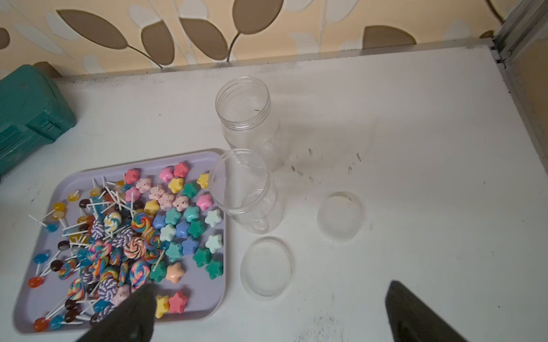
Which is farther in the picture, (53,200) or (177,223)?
(53,200)

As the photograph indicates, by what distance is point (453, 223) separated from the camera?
29.0cm

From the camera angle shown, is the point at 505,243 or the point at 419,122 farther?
the point at 419,122

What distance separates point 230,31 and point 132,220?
1.185ft

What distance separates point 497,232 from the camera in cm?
28.0

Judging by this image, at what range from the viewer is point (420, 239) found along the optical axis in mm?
287

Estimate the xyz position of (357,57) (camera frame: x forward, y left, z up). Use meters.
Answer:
(0.426, -0.155, 0.199)

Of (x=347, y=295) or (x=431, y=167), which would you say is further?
(x=431, y=167)

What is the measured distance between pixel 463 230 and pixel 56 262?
571 mm

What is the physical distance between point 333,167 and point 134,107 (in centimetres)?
41.1

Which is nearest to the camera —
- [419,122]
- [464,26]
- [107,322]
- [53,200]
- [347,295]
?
[107,322]

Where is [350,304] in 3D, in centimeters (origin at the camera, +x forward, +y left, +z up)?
(26.9, -8.9, -14.7)

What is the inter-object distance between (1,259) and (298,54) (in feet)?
2.060

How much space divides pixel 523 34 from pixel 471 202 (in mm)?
297

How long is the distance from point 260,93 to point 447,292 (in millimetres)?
303

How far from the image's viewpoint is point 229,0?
385 mm

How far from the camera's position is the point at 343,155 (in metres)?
0.346

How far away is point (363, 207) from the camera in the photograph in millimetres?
311

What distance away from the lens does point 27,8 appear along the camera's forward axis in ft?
1.289

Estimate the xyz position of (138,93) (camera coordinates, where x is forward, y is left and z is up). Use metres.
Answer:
(0.468, 0.291, 0.156)

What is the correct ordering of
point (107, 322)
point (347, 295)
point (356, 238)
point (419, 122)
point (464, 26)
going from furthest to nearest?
point (464, 26) > point (419, 122) > point (356, 238) > point (347, 295) > point (107, 322)

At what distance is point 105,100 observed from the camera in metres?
0.475

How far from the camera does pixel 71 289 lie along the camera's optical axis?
11.88 inches
